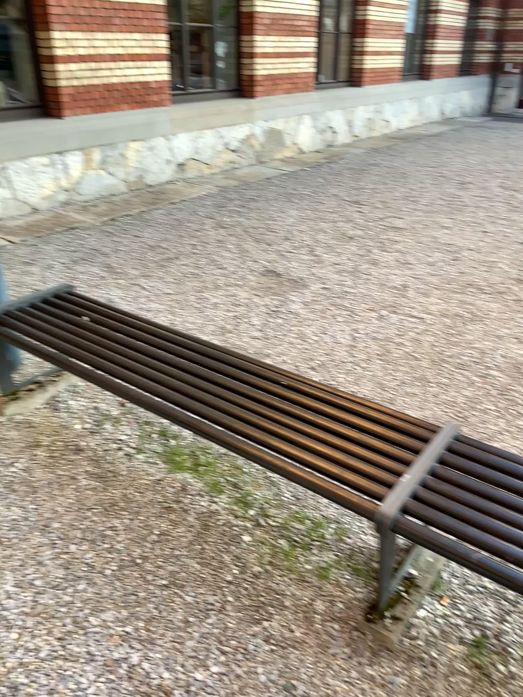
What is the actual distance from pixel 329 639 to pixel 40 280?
3510 mm

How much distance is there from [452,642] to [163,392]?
47.5 inches

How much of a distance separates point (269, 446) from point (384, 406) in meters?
1.04

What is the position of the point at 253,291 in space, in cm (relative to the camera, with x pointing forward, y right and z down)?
(423, -5, -36)

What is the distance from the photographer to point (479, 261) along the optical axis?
4828 mm

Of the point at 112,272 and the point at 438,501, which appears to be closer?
the point at 438,501

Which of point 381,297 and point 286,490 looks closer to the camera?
point 286,490

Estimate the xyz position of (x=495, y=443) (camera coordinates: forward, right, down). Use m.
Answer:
(2.60, 1.06, 0.46)

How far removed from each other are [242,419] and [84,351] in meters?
0.83

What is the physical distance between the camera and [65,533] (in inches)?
82.5

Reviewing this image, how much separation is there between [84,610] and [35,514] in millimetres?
520

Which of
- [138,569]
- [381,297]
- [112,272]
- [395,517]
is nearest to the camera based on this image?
[395,517]

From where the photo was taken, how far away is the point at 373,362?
10.8 feet

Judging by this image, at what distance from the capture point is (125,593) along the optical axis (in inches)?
73.3

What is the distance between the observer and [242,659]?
1.67 meters

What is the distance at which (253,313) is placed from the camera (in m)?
3.90

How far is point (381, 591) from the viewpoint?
1.79 metres

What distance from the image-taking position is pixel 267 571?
1.96 m

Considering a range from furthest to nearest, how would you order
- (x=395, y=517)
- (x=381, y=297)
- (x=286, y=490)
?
(x=381, y=297) > (x=286, y=490) > (x=395, y=517)

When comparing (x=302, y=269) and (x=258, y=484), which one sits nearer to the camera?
(x=258, y=484)

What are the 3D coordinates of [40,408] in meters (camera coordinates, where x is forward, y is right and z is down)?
(2.82, -1.07, 0.33)

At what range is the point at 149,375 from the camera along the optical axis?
2162mm

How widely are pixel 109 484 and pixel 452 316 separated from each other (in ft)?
8.37
